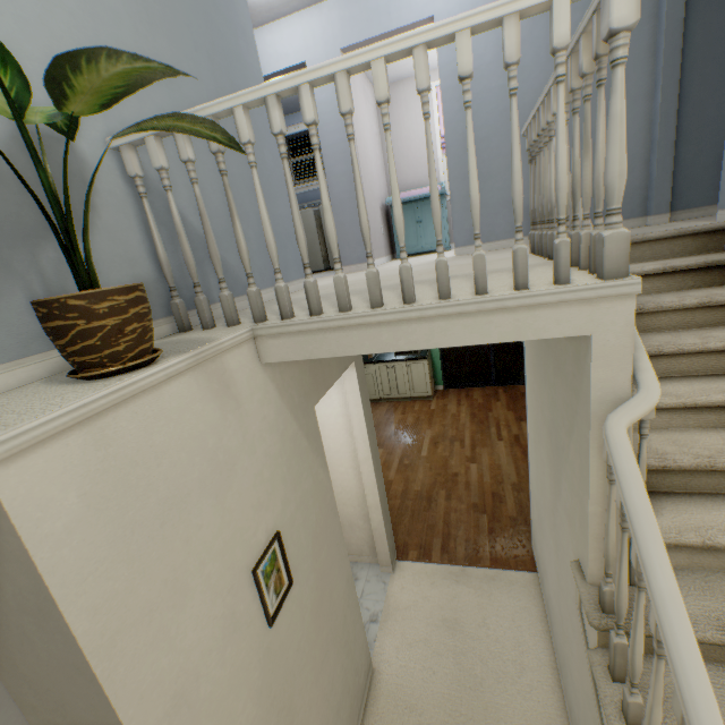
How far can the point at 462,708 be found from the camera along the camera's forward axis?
2338 millimetres

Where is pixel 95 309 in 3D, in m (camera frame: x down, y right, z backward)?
(-0.14, -0.69, -0.94)

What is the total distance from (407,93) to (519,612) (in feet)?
21.4

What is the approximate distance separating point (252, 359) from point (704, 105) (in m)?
4.17

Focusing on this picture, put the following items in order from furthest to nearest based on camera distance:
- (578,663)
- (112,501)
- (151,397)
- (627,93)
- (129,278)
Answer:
(627,93), (578,663), (129,278), (151,397), (112,501)

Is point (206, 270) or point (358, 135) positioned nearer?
point (206, 270)

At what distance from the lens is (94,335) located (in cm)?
96

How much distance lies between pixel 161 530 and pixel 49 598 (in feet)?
0.91

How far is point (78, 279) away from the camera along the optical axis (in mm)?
1015

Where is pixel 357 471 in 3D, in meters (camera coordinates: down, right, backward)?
(0.98, -0.05, -3.24)

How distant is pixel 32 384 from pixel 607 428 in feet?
5.92

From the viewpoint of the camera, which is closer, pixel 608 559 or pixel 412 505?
pixel 608 559

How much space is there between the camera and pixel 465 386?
716 centimetres

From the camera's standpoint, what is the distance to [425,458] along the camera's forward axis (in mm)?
5090

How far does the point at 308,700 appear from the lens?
1.75m

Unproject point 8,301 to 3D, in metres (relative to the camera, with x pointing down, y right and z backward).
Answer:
(-0.18, -1.07, -1.10)

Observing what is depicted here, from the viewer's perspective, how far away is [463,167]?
3578mm

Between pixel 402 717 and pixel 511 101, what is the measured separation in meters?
3.33

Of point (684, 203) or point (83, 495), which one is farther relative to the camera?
point (684, 203)

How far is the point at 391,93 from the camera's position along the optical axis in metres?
5.44

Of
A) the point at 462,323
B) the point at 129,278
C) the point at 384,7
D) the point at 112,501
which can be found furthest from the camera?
the point at 384,7

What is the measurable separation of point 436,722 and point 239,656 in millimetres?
1813

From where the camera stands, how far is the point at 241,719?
1.29m
